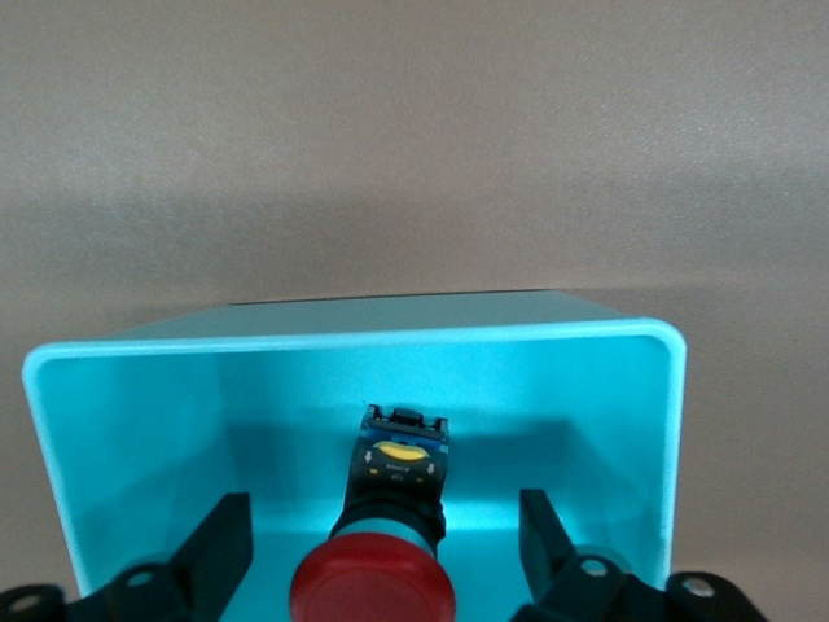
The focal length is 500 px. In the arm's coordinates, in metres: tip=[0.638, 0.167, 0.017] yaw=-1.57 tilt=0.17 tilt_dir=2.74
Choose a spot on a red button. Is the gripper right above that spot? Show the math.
Red button: at (360, 577)
Spot straight below the gripper: (396, 461)
Gap right in the picture ≈ 0.002 m
Gap up in the picture ≈ 0.019 m, ignoring height (the point only appears below the landing spot because of the viewpoint)
Picture right, in the arm's axes = (cos(yaw), sin(yaw)) = (cos(-1.57), sin(-1.57)) = (0.001, -1.000)
Picture up, in the arm's axes = (-sin(yaw), cos(yaw)) = (1.000, 0.001)
Move = gap right × picture right + gap up × picture up = 0.002 × (0.001, -1.000) + 0.019 × (1.000, 0.001) = (0.019, -0.002) m
New position = tip + move = (0.638, 0.167) + (0.019, -0.002) = (0.657, 0.165) m
Length of the move = √(0.019² + (-0.002)²) = 0.019 m
Lined up (within 0.02 m)? 0.019 < 0.02, so yes
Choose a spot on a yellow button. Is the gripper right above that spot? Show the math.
Yellow button: at (402, 452)
Spot straight below the gripper: (396, 461)
Gap right in the picture ≈ 0.007 m
Gap up in the picture ≈ 0.025 m
Picture right, in the arm's axes = (cos(yaw), sin(yaw)) = (cos(-1.57), sin(-1.57)) = (0.001, -1.000)
Picture up, in the arm's axes = (-sin(yaw), cos(yaw)) = (1.000, 0.001)
Move = gap right × picture right + gap up × picture up = 0.007 × (0.001, -1.000) + 0.025 × (1.000, 0.001) = (0.025, -0.007) m
New position = tip + move = (0.638, 0.167) + (0.025, -0.007) = (0.663, 0.160) m
Length of the move = √(0.025² + (-0.007)²) = 0.026 m
Lined up (within 0.02 m)? 0.026 ≥ 0.02, so no
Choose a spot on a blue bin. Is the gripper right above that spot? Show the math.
Blue bin: at (162, 417)
Spot straight below the gripper: (396, 461)
Gap right in the picture ≈ -0.068 m
Gap up in the picture ≈ 0.034 m
Picture right, in the arm's axes = (cos(yaw), sin(yaw)) = (cos(-1.57), sin(-1.57)) = (0.001, -1.000)
Picture up, in the arm's axes = (-sin(yaw), cos(yaw)) = (1.000, 0.001)
Move = gap right × picture right + gap up × picture up = -0.068 × (0.001, -1.000) + 0.034 × (1.000, 0.001) = (0.034, 0.068) m
New position = tip + move = (0.638, 0.167) + (0.034, 0.068) = (0.672, 0.235) m
Length of the move = √(0.034² + 0.068²) = 0.076 m
Lined up (within 0.02 m)? 0.076 ≥ 0.02, so no
